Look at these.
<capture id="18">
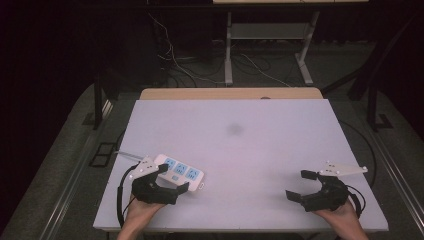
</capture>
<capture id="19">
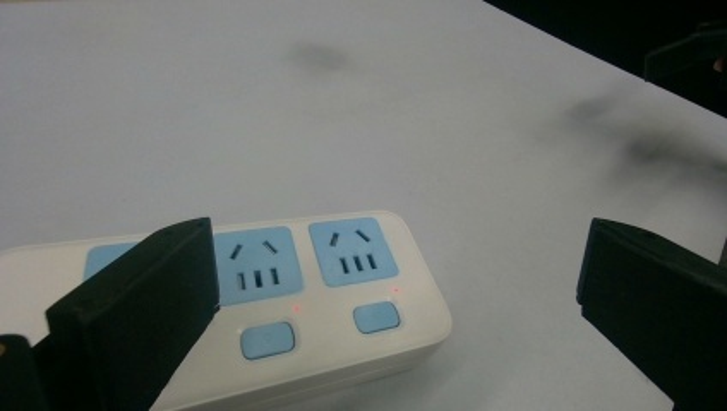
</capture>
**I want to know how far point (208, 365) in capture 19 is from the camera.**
4.9 inches

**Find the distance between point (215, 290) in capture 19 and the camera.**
3.4 inches

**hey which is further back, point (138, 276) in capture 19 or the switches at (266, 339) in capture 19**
the switches at (266, 339) in capture 19

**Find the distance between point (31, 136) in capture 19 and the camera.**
8.3 inches

